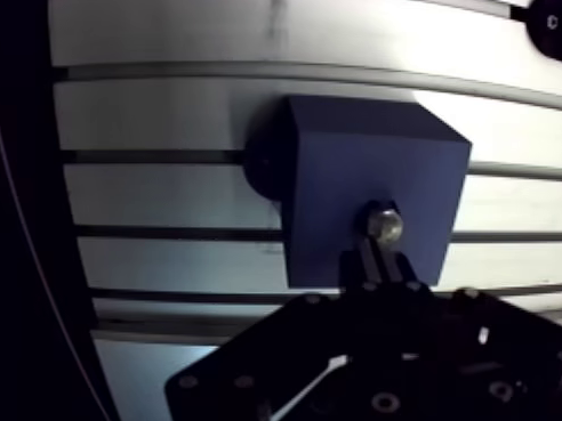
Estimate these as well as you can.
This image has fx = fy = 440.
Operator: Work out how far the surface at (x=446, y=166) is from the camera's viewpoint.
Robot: 17.5 centimetres
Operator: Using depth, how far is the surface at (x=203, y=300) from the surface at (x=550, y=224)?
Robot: 25.4 centimetres
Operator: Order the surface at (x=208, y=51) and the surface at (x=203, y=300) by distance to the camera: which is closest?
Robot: the surface at (x=208, y=51)
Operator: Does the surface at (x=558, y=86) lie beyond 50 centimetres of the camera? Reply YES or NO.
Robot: NO
